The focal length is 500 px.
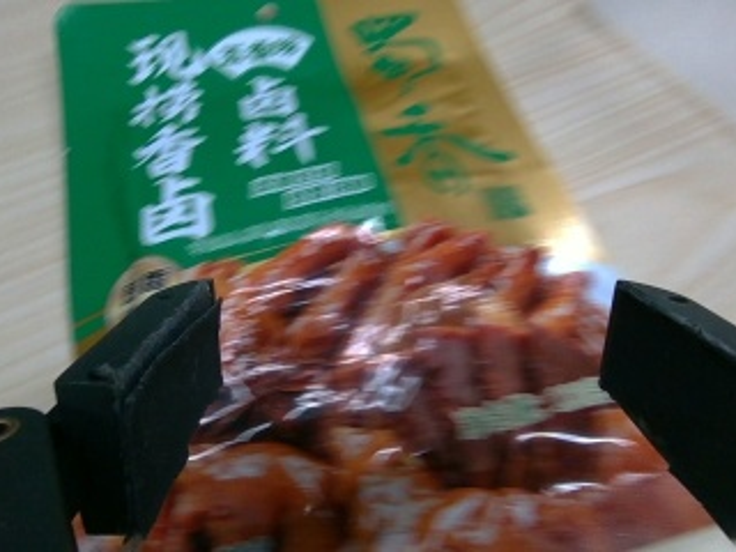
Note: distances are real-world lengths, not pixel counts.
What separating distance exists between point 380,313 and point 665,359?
7.5cm

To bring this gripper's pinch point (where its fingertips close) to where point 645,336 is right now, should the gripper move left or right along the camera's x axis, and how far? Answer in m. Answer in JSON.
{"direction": "right", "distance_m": 0.038}

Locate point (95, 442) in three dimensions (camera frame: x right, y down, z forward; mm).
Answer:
(-35, 22, 64)

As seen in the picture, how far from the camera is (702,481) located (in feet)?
0.243

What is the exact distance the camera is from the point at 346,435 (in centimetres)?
12.6

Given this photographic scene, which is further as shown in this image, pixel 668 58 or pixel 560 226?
pixel 668 58

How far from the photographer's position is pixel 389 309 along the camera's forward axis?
0.462 ft

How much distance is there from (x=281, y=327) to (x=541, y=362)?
2.80 inches

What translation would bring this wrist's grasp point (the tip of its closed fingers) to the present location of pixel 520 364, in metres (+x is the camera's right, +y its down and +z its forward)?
(0.031, 0.016, 0.021)

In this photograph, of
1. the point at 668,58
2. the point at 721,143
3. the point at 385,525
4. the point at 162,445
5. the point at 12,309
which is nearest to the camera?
the point at 162,445

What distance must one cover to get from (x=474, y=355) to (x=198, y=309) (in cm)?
7.7

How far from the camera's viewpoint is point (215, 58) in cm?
19.4

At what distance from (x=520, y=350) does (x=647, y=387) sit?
0.168 ft

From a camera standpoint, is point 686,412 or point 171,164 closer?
point 686,412

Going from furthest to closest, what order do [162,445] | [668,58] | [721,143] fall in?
[668,58] > [721,143] > [162,445]

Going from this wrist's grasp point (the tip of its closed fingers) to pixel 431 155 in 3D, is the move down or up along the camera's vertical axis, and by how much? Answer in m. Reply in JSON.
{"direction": "up", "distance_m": 0.050}

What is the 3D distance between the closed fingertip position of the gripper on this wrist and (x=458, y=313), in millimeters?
31

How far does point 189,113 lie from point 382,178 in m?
0.075

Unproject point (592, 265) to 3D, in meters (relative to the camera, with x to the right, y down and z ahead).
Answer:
(0.071, -0.003, 0.158)

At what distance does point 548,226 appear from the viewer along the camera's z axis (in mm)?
163

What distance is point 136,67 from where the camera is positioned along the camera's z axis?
193 millimetres

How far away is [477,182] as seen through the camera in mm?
170

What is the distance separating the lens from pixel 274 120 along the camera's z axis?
178 mm

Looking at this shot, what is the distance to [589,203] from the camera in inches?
6.79

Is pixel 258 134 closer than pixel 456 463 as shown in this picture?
No

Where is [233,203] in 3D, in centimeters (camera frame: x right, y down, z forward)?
(-4.3, -2.3, 15.9)

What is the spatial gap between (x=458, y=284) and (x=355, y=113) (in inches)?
3.02
